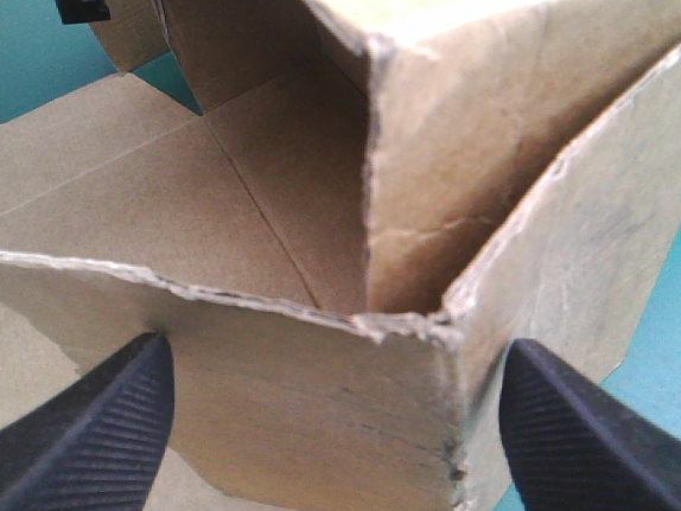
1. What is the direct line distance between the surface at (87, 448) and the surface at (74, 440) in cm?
0.5 cm
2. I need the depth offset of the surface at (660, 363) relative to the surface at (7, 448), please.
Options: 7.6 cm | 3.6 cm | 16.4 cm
16.4 cm
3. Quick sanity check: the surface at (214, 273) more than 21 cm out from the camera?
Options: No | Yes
Yes
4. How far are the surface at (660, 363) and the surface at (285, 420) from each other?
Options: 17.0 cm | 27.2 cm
17.0 cm
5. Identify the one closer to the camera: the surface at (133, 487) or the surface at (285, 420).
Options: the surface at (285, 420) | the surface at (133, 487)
the surface at (133, 487)
